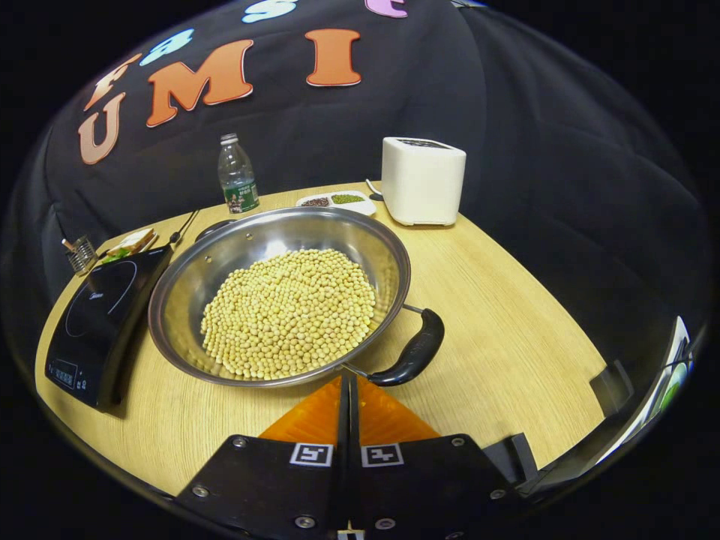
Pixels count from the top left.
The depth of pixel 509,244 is 74.1 cm.
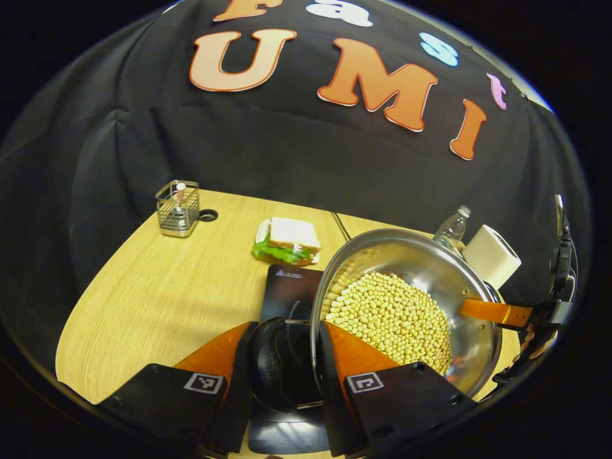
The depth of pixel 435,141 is 46.6 cm.
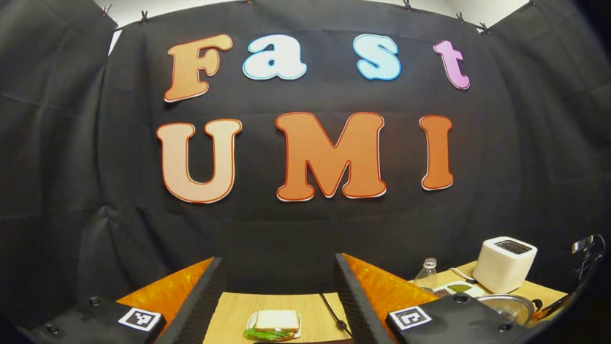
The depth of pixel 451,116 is 83.7 cm.
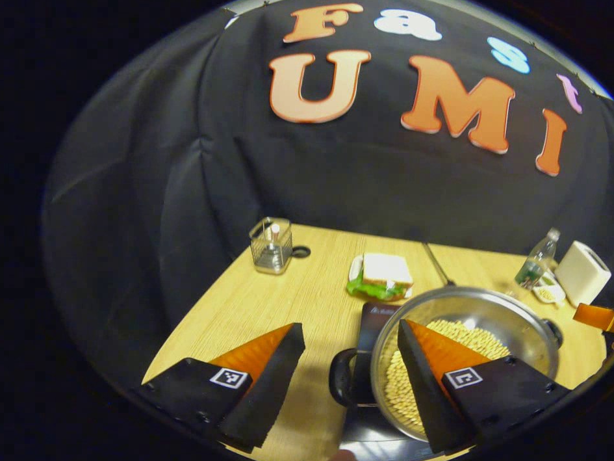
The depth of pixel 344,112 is 41.7 cm.
